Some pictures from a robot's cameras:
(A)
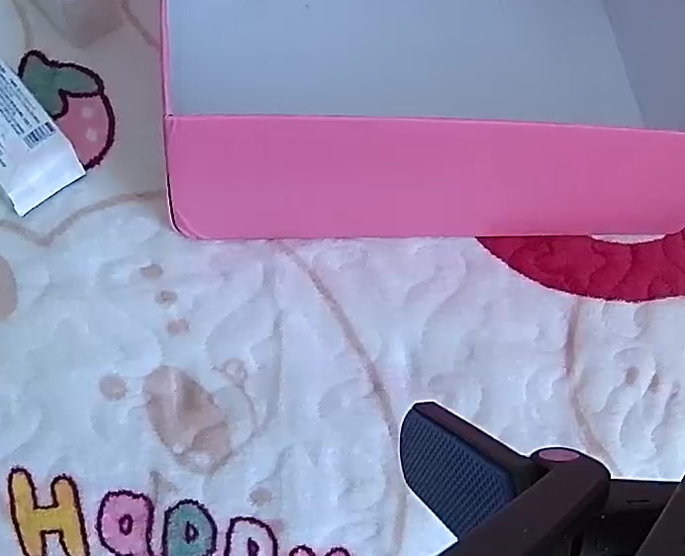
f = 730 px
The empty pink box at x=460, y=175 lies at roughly 30 cm from the camera.
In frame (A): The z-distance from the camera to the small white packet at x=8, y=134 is 33 cm.
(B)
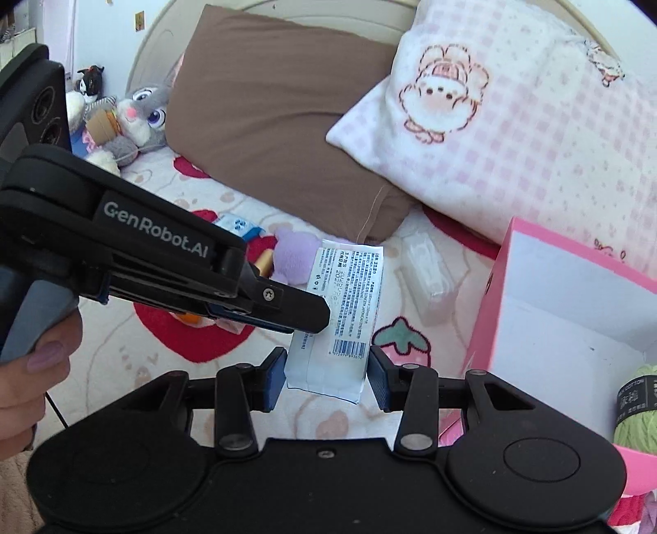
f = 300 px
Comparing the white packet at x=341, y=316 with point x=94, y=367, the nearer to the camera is the white packet at x=341, y=316.
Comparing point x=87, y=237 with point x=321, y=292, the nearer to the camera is point x=87, y=237.
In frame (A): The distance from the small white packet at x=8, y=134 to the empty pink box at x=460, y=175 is 21 cm.
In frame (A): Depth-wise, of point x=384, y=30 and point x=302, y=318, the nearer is point x=302, y=318.
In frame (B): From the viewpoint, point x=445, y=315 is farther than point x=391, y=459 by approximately 25 cm.
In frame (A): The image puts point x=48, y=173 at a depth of 33 cm.
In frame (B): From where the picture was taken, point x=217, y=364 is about 30 cm away.
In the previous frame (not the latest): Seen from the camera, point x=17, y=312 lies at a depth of 32 cm.
